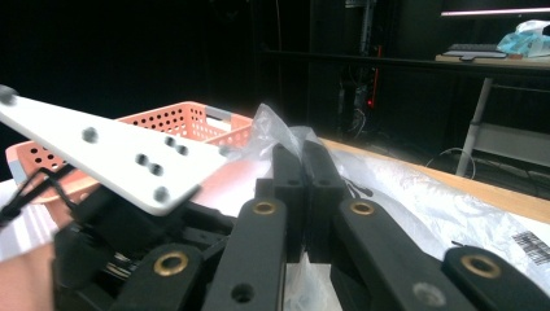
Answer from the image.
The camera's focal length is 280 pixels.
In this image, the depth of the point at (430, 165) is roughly 66.6in.
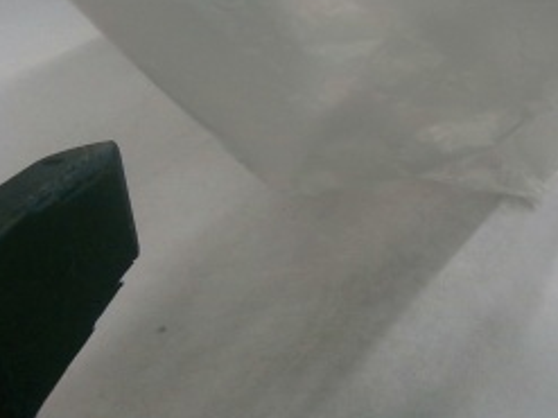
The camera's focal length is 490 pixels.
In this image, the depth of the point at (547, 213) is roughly 6.9in.
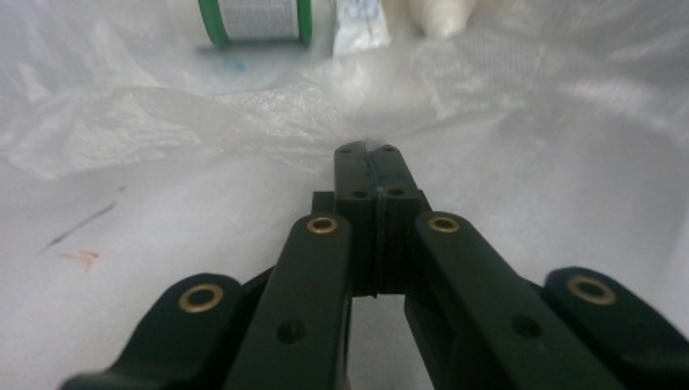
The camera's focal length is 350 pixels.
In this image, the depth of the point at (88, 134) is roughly 5.2in.
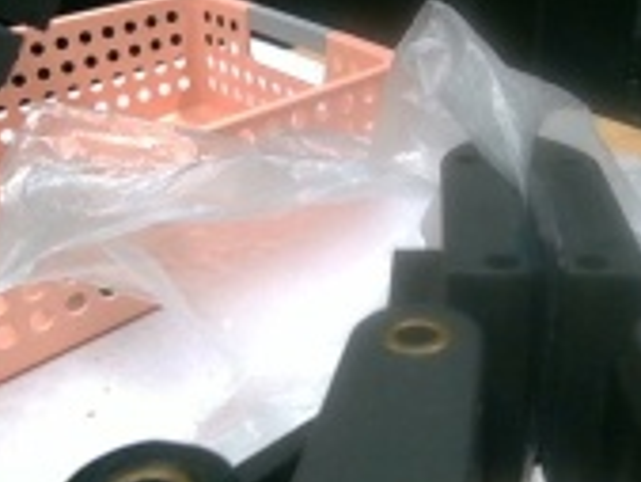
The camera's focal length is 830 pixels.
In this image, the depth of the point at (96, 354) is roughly 14.6in.
